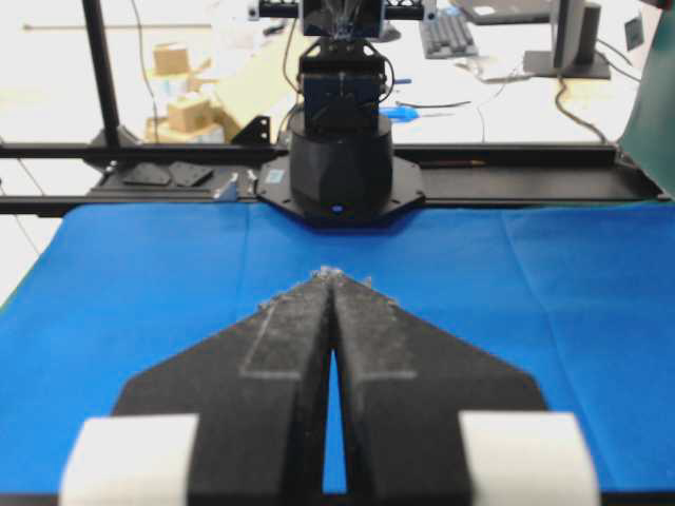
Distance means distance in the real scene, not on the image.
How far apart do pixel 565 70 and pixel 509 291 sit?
880 millimetres

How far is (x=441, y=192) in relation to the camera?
0.871m

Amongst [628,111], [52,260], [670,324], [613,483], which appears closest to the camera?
[613,483]

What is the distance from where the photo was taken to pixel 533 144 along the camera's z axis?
96.5cm

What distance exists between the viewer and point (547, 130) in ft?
3.635

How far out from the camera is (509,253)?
0.735 metres

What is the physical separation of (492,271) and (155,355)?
1.126 ft

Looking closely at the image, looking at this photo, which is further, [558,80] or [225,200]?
[558,80]

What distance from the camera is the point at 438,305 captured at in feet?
2.140

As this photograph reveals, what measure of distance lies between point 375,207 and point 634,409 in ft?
1.183

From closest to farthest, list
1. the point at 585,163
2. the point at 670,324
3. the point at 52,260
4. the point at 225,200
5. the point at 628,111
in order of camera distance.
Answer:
1. the point at 670,324
2. the point at 52,260
3. the point at 225,200
4. the point at 585,163
5. the point at 628,111

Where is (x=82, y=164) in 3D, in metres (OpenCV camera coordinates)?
(-0.354, -0.139, 0.966)

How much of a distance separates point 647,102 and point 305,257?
19.87 inches

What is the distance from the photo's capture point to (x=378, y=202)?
79.4cm

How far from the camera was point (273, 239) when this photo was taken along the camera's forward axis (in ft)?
2.475

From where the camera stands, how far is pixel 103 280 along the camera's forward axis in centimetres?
68.1

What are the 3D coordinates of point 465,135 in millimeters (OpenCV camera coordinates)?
(209, -203, 1088)

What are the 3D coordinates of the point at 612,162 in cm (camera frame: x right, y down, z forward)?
(38.7, -14.0, 95.1)

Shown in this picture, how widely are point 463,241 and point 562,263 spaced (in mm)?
106

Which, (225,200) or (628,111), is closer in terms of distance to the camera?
(225,200)

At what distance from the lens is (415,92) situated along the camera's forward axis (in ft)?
4.183

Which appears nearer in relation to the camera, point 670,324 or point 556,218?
point 670,324

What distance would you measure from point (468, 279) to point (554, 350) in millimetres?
124
